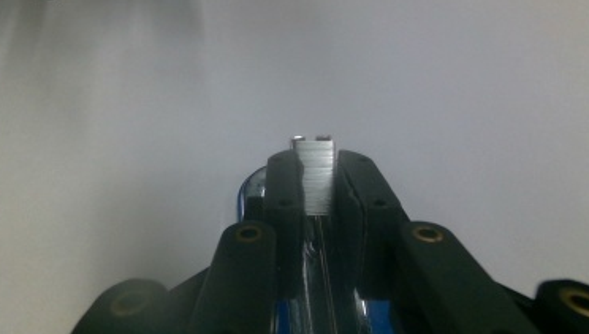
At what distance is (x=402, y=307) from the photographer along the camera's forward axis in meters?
0.07

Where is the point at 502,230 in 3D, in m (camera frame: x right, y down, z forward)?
(0.088, 0.027, 0.148)

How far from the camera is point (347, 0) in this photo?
0.728 feet

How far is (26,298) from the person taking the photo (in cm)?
12.9

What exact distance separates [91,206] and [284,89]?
0.11 m

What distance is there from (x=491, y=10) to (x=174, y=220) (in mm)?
229

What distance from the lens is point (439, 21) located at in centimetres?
21.4

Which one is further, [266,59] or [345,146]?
[266,59]

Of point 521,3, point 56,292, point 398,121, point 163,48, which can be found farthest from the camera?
point 521,3

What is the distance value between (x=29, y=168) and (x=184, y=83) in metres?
0.08

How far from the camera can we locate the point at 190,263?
0.451 ft

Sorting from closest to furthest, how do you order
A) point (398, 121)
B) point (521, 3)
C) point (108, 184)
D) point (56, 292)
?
point (56, 292) < point (108, 184) < point (398, 121) < point (521, 3)

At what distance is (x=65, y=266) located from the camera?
0.14m

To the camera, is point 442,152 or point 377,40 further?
point 377,40

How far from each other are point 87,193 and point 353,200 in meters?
0.13

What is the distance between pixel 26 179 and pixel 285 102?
0.13 meters

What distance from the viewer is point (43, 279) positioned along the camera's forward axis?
133 mm

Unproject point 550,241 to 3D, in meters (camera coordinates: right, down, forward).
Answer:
(0.106, 0.031, 0.146)

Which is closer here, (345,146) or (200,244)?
(200,244)

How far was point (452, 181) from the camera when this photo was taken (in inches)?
6.24

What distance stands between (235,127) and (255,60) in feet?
0.15

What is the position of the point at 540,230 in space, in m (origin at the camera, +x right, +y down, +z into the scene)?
(0.104, 0.027, 0.148)

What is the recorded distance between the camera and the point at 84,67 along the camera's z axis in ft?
0.62
